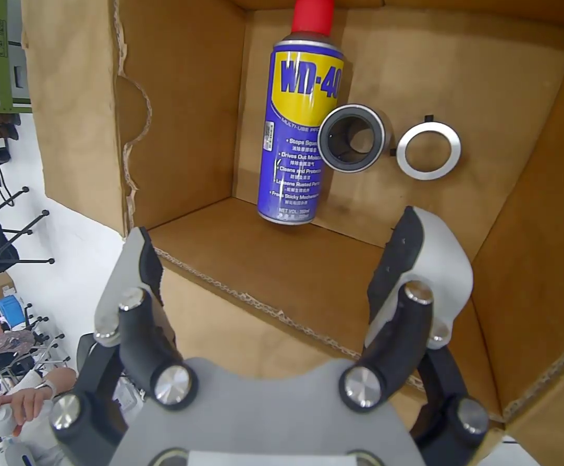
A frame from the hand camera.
measured depth of the short metal sleeve @ [353, 139] ... 23 centimetres.
depth at pixel [39, 311] ... 279 centimetres.
depth of the red cap @ [314, 14] ... 18 centimetres.
camera range to pixel [0, 257] ... 185 centimetres.
